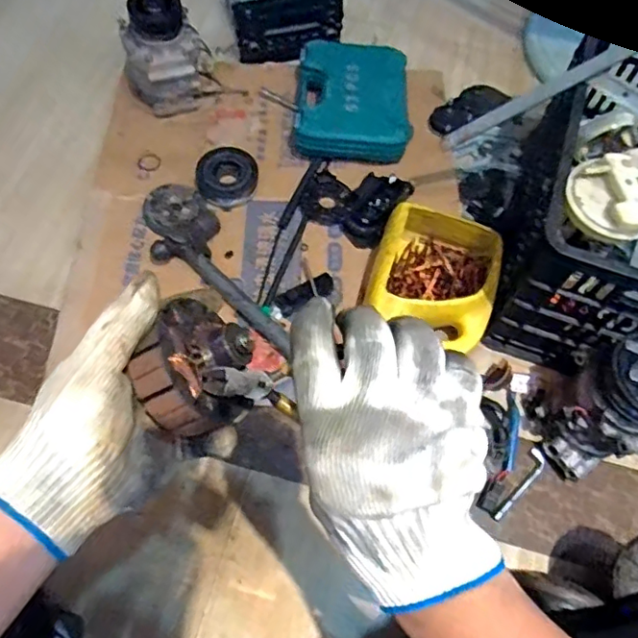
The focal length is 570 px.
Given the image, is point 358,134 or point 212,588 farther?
point 358,134

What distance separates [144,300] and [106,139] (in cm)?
86.8

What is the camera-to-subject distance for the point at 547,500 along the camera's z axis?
0.810 metres

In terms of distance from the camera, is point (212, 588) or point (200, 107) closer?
point (212, 588)

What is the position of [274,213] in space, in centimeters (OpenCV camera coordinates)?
(-7.8, -18.3, 99.2)

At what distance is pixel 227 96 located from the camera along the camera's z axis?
3.718 ft

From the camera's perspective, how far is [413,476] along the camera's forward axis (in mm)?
276

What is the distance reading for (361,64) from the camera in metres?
1.088

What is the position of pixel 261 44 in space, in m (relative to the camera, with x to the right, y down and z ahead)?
(-0.114, -0.547, 1.139)

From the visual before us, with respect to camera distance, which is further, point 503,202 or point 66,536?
point 503,202

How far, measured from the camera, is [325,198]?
1.009 m

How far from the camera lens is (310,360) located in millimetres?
293

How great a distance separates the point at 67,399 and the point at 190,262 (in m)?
0.632

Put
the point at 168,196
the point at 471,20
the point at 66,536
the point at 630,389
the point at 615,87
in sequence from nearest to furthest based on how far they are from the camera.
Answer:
the point at 66,536, the point at 630,389, the point at 615,87, the point at 168,196, the point at 471,20

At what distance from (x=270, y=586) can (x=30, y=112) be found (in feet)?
3.163

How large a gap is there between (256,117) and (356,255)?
0.382m

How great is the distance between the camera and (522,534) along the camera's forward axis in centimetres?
78.9

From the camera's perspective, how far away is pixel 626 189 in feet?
2.312

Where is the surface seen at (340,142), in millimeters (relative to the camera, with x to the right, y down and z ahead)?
(38, -312, 1012)

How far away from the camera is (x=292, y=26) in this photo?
113.1cm

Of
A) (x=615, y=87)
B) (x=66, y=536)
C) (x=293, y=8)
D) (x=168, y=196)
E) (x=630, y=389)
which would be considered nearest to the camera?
(x=66, y=536)

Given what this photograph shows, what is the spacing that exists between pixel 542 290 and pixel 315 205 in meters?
0.427

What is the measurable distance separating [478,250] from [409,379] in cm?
69.4
